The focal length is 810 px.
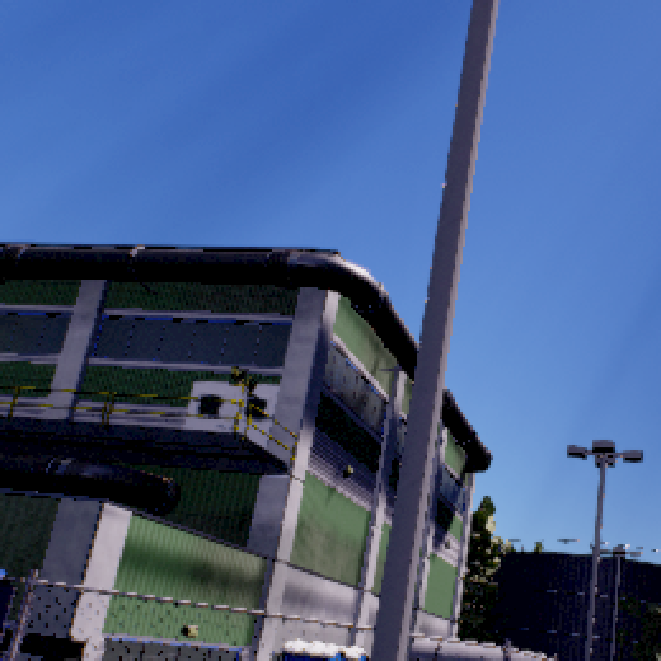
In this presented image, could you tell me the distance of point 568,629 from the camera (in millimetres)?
58122

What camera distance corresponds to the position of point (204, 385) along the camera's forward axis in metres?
26.9

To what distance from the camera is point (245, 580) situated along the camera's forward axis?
22311mm

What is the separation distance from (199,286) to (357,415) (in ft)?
22.9

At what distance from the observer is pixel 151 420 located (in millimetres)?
27094

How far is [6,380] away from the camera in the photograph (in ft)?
97.6

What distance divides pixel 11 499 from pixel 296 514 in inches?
355

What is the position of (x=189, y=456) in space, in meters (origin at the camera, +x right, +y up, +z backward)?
(-4.08, -3.99, -25.67)

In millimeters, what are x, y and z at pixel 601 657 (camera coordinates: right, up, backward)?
(20360, -24712, -56403)

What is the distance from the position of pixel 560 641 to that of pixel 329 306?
43.5 metres

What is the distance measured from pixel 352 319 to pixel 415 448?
23.6m

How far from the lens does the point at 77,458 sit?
24699 mm

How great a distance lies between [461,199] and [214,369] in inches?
845

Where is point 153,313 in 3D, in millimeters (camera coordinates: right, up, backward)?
(-5563, 333, -28784)

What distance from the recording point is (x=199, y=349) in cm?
2773

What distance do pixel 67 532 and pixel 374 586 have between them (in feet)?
58.7

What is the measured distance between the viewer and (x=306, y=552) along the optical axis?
25875 mm

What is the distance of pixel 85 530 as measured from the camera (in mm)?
16567
